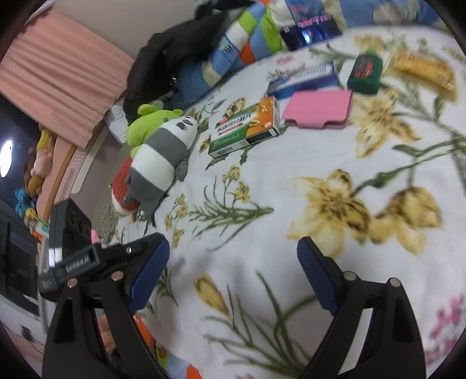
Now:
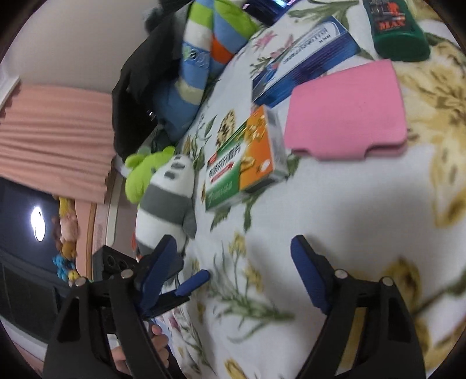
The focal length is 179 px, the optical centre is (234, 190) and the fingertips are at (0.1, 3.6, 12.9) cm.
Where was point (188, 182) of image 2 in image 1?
[191, 137]
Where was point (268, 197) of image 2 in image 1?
[262, 145]
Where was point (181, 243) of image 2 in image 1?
[168, 185]
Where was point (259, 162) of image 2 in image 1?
[264, 123]
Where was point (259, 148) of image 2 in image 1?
[266, 116]
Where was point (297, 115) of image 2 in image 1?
[293, 105]
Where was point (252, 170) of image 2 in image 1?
[258, 126]
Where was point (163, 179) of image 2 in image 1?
[174, 127]
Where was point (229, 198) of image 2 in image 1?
[233, 143]
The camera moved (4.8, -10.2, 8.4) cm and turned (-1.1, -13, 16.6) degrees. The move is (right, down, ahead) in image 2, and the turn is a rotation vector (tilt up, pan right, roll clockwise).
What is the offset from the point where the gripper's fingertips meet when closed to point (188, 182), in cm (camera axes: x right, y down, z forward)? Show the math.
In image 1: (191, 137)
Lens distortion: too large to triangulate
Depth ≈ 34.7 cm
Right of the camera ≈ -9.1 cm
Down from the camera ≈ -1.6 cm
Offset = (right, down, depth) − fingertips = (-9.1, -1.6, 34.7) − (0.1, 3.6, 12.9) = (-9.2, -5.2, 21.8) cm
Between the fingers? no
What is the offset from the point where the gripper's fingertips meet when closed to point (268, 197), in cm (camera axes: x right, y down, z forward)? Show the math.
In image 1: (262, 145)
Lens distortion: small
With the camera's turn undone = (262, 145) rotated by (1.1, 13, -16.6) degrees = (290, 126)
Shift in y = 126 − 197 = -71 px
Pixels from centre = 126 − 190 = -64 px
Depth = (focal length × move down − pixels from centre × move ahead) / shift = (179 × (-10.2) − (-64) × 8.4) / (-71) = (-1825.8 − (-537.6)) / (-71) = -1288.2 / (-71) = 18.1 cm
Right of the camera = (x − centre x) × depth / focal length = (268 − 234) × 18.1 / 179 = 3.4 cm
Down from the camera = (y − centre y) × depth / focal length = (197 − 190) × 18.1 / 179 = 0.7 cm
Offset = (right, down, depth) − fingertips = (3.4, 0.7, 18.1) − (0.1, 3.6, 12.9) = (3.3, -2.9, 5.2) cm
Between the fingers? no
